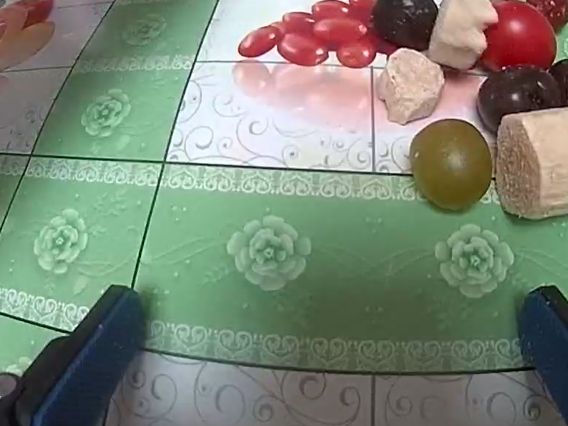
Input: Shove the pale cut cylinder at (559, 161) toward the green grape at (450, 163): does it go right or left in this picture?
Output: left
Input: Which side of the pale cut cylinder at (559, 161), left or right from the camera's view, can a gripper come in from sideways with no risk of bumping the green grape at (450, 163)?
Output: right
